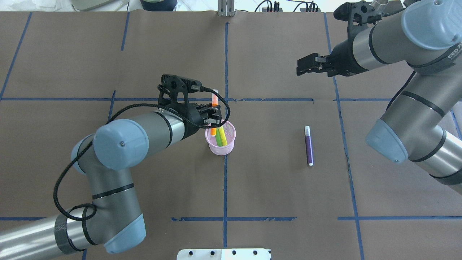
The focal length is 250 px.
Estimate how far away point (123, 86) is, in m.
0.910
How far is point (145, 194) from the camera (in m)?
0.781
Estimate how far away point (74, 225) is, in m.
0.441
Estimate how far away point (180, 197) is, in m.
0.779
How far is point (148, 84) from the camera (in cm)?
92.2
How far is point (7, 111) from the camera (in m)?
0.869
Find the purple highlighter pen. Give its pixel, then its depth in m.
(309, 148), 0.827 m
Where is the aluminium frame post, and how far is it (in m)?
(226, 8), 0.993 m
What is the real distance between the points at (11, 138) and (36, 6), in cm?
68.5
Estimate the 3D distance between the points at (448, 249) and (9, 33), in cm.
168.0
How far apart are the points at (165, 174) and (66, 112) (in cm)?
41.7
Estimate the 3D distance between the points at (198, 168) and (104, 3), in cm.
93.9
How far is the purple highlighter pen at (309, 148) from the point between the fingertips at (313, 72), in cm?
27.7
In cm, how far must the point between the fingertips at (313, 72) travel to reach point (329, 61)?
11.7
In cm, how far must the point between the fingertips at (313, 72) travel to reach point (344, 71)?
14.1
